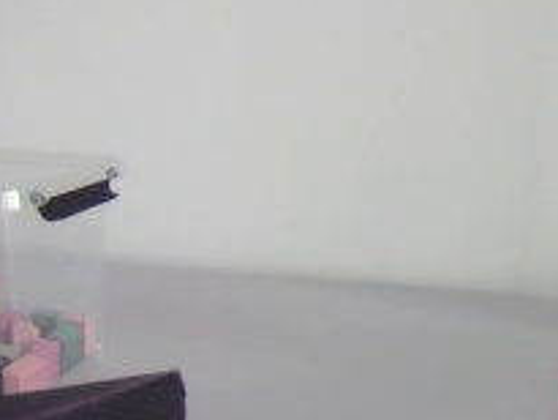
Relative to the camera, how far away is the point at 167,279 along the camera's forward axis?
2.546 ft

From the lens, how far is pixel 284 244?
82.2 cm

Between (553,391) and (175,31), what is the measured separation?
61.9cm

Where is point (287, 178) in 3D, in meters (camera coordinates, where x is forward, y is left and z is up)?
(0.804, -0.010, 0.041)

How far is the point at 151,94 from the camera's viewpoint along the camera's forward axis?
803mm

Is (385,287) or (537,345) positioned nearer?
(537,345)

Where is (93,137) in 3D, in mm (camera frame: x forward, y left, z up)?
(825, 257, 99)

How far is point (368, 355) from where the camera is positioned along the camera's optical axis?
575mm

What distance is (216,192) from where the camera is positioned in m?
0.82

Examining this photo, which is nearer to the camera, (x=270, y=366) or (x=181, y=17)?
(x=270, y=366)

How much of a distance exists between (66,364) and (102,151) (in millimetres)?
390

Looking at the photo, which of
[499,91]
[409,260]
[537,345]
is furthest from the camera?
[409,260]

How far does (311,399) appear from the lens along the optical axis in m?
0.49

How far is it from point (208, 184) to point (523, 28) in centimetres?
45.9

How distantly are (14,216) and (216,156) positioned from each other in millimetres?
435

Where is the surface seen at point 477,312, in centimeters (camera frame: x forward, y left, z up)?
(69.8, -23.3, -12.1)

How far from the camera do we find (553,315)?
688 mm

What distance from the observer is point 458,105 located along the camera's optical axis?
75.7 centimetres

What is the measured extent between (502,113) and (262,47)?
31.9 centimetres

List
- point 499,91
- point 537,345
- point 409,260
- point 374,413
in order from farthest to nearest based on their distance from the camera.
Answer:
point 409,260, point 499,91, point 537,345, point 374,413

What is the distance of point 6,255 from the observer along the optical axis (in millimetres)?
395

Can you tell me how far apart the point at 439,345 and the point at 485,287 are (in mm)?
233

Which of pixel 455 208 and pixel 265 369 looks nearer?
pixel 265 369
